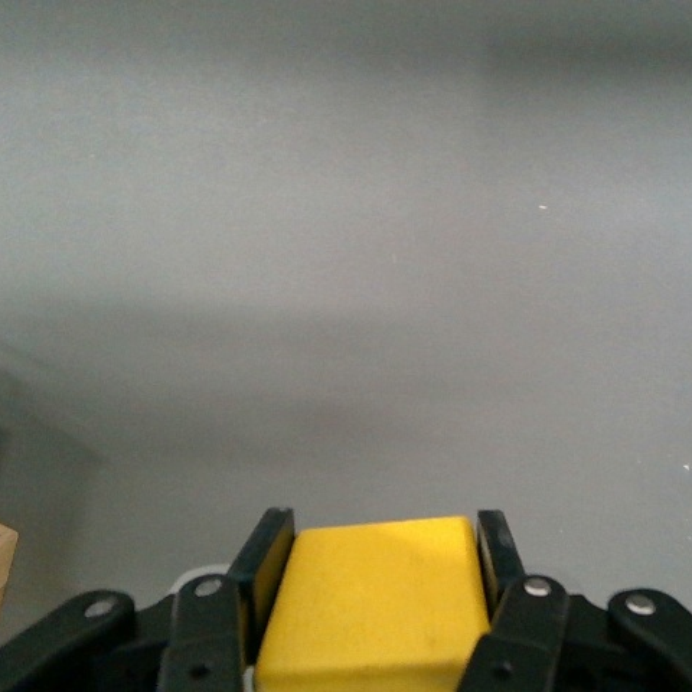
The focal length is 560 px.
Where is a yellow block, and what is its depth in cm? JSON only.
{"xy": [379, 611], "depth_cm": 11.4}
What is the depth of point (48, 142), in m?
0.497
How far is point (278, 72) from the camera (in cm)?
45.1
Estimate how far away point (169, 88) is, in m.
0.468
